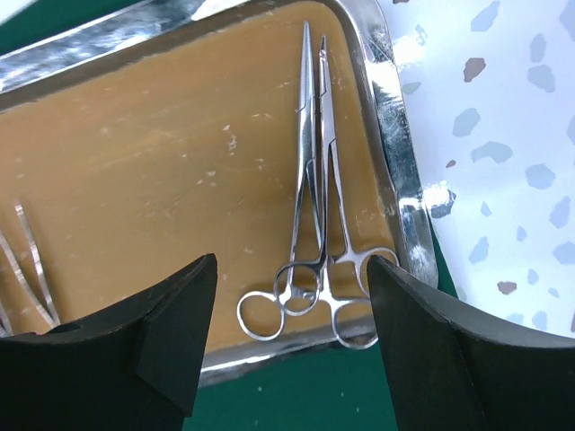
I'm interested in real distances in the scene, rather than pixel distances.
- point (349, 233) → point (118, 329) length: 128 millimetres
- point (127, 35) depth estimate: 143 millimetres
- camera distance point (181, 363) minus point (118, 329): 32 millimetres
- point (349, 233) rearward offset from point (442, 356): 107 millimetres
- point (468, 348) camera distance: 63 millimetres
